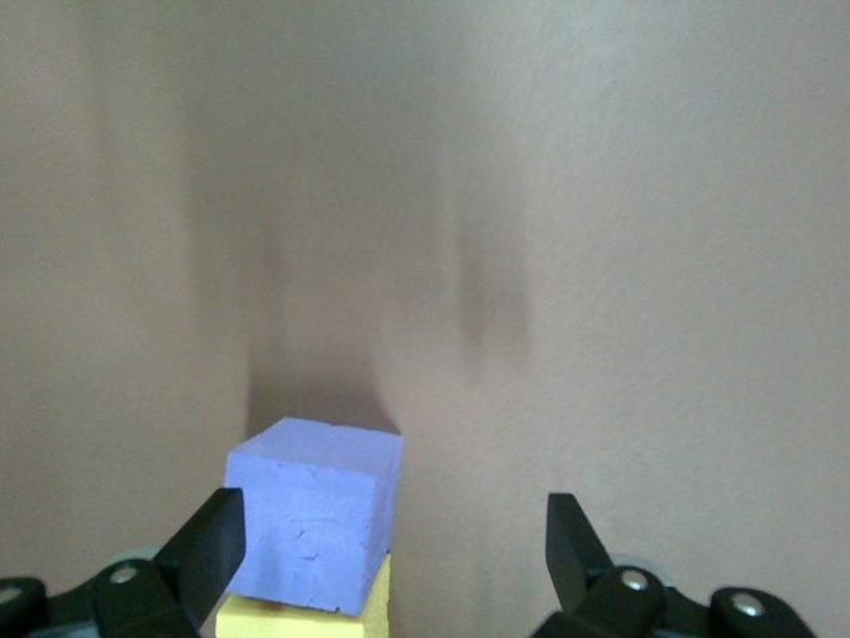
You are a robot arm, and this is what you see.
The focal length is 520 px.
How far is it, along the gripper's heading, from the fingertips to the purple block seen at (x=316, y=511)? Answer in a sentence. Moving straight along its axis, the tool tip reaches the level of the purple block seen at (x=316, y=511) after 1.2 inches.
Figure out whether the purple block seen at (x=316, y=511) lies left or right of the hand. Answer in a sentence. Measured against the claw, the purple block seen at (x=316, y=511) lies left.
